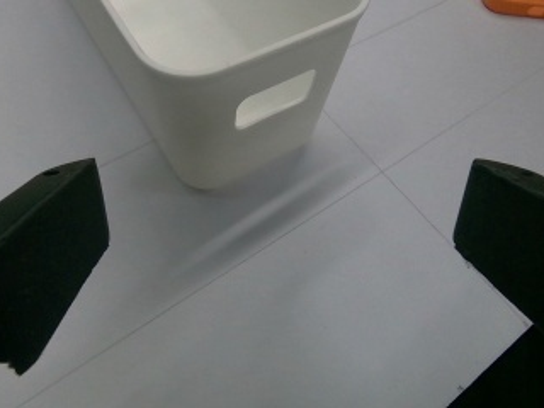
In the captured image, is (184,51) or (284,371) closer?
(284,371)

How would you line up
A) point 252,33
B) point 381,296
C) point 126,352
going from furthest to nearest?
point 252,33, point 381,296, point 126,352

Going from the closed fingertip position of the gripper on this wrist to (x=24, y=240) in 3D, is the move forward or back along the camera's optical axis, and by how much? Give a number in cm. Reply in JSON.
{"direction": "back", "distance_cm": 4.5}

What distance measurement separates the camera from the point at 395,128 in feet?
0.78

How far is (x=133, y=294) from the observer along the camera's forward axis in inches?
6.95

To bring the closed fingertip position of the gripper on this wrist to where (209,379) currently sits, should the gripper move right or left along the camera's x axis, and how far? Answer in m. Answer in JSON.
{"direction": "left", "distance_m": 0.028}

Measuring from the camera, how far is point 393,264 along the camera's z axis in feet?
0.64

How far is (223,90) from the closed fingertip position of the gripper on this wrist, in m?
0.05

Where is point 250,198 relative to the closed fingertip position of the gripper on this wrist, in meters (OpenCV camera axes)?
(-0.012, 0.001, 0.099)

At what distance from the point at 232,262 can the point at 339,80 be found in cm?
14.7

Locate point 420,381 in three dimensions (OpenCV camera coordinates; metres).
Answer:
(0.068, 0.082, 0.171)

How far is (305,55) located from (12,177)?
172 mm

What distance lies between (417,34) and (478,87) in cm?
6.1

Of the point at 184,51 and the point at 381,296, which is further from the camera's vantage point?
the point at 184,51

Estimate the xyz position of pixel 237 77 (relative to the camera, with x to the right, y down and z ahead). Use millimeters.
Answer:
(-13, -45, 132)

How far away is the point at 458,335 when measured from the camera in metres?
0.18

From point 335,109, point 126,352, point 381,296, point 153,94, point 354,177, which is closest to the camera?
point 153,94

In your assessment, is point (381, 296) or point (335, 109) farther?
point (335, 109)

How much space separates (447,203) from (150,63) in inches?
6.96

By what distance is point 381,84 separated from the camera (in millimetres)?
255

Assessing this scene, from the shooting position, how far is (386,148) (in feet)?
0.76

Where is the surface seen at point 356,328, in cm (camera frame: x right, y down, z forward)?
(4.0, 6.0, 17.9)

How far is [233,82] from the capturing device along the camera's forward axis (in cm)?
13.4

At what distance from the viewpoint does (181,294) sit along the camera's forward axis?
0.18 meters

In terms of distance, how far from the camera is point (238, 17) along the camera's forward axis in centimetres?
27.3

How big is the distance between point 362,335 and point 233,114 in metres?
0.12
